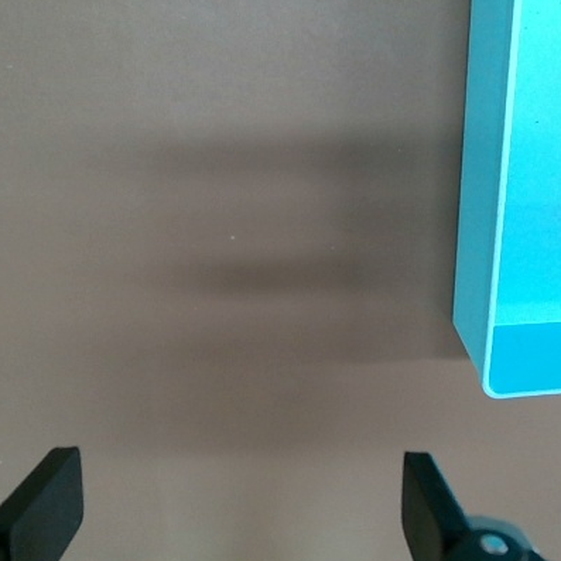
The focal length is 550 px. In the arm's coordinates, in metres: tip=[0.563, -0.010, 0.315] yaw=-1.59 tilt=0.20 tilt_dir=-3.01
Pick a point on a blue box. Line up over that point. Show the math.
Blue box: pixel (479, 208)
Where the gripper would land: (254, 221)
Gap right in the picture ≈ 0.171 m
Gap up in the picture ≈ 0.019 m
Picture right, in the arm's axes = (cos(yaw), sin(yaw)) = (cos(-1.59), sin(-1.59)) = (-0.019, -1.000)
Picture up, in the arm's axes = (-sin(yaw), cos(yaw)) = (1.000, -0.019)
Move = gap right × picture right + gap up × picture up = 0.171 × (-0.019, -1.000) + 0.019 × (1.000, -0.019) = (0.016, -0.171) m
Target = tip + move = (0.563, -0.010) + (0.016, -0.171) = (0.579, -0.181) m
Distance to move = √(0.016² + (-0.171)²) = 0.172 m
Already lined up (within 0.02 m)? 0.172 ≥ 0.02, so no
